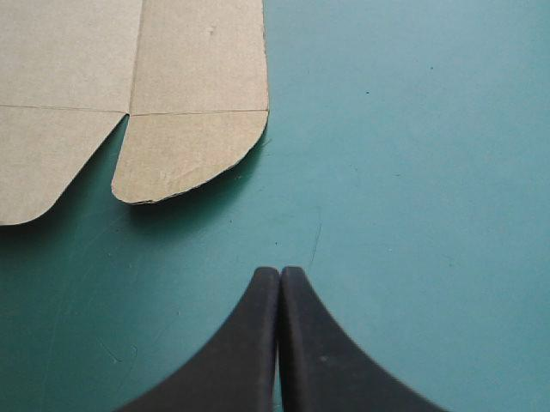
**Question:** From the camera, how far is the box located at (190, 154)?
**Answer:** 276 mm

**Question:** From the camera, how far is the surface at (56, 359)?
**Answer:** 221 mm

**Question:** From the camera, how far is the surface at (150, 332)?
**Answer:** 227 mm

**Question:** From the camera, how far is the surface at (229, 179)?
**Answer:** 273 mm

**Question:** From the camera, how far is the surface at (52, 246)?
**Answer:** 252 mm

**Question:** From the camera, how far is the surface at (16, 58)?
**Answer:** 315 mm

